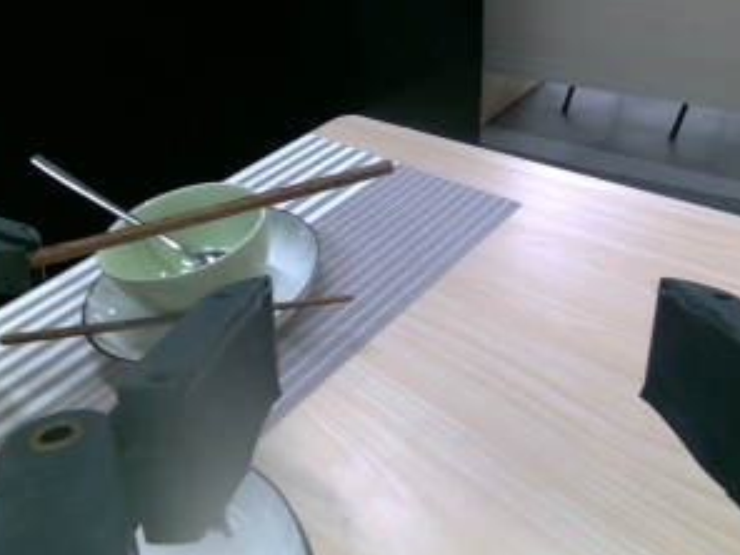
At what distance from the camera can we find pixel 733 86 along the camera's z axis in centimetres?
129.2

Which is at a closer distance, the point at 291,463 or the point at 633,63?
the point at 291,463

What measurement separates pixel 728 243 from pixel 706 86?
122.7cm

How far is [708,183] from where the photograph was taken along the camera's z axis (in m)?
1.519

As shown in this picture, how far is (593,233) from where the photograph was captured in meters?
0.425

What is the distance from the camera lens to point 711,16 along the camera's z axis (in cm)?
124.4

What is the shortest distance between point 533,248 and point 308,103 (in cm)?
105.0

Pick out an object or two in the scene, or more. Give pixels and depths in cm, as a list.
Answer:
- small plate (293,261): 45.0 cm
- spoon (103,203): 42.8 cm

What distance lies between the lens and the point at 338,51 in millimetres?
1309

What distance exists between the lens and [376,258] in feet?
1.487

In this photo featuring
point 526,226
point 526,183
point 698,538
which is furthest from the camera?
point 526,183

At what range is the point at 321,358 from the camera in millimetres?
380

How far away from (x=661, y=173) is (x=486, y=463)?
160.2 centimetres

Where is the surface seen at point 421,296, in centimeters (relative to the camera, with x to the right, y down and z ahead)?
(4.0, 1.4, 41.0)

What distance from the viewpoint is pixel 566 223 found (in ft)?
1.453

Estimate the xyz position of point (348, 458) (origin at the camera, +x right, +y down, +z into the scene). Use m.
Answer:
(-0.012, 0.105, 0.317)

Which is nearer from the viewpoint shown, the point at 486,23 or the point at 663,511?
the point at 663,511

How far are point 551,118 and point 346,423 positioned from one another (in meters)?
1.913
